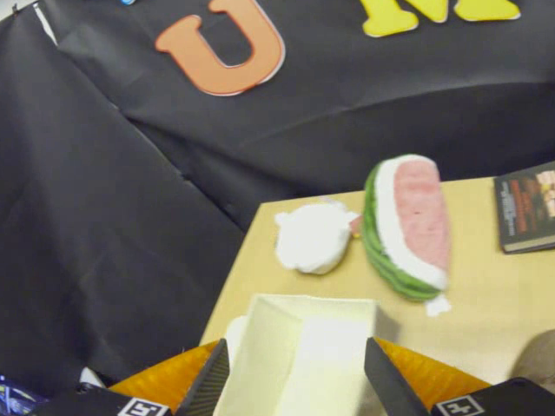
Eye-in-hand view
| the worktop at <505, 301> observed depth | 304 mm |
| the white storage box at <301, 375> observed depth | 391 mm |
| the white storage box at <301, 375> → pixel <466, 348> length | 276 mm |
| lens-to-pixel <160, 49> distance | 609 mm |
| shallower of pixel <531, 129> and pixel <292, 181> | Pixel <531, 129> |
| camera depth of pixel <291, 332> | 422 mm |
